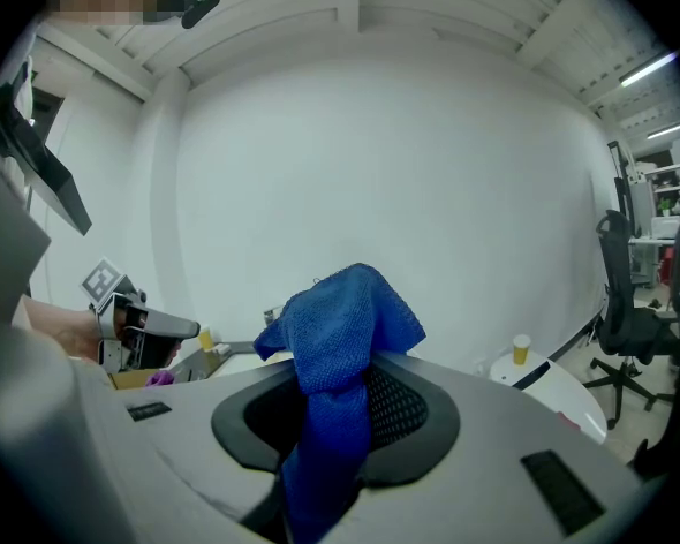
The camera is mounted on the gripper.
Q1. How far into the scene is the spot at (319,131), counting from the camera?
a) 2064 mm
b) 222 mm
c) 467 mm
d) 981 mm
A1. d

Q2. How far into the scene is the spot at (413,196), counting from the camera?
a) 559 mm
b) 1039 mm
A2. b

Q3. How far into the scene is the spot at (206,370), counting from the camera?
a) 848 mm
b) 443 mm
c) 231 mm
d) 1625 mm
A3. a

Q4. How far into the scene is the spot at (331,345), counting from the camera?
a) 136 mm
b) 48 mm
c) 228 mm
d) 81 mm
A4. d

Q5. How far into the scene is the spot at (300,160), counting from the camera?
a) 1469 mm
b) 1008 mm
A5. b

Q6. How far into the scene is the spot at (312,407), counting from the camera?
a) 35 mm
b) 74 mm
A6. b

